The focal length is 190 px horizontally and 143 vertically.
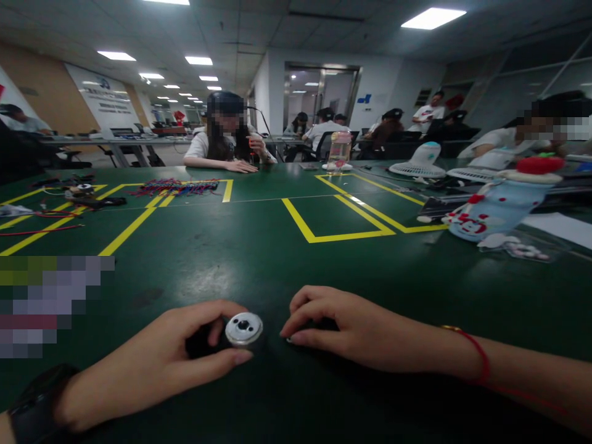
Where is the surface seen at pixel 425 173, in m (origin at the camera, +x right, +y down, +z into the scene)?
(0.545, -0.275, 0.863)

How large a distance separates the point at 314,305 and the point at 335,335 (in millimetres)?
36

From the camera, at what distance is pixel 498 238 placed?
0.370m

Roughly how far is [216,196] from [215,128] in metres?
0.747

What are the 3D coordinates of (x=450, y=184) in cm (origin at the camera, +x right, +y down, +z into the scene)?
(53.5, -17.7, 71.5)

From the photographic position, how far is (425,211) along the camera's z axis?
1.618 ft

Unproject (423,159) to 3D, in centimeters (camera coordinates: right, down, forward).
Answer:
(53.9, -35.8, 86.6)

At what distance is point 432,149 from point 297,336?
3.315 feet

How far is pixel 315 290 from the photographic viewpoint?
222 millimetres

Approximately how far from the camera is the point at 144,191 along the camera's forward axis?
0.594 m

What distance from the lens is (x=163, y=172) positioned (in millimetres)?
2933

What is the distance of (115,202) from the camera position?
0.497 meters

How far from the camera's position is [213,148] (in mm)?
1052

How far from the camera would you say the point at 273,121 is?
15.413 ft

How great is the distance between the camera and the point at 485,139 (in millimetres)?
1389
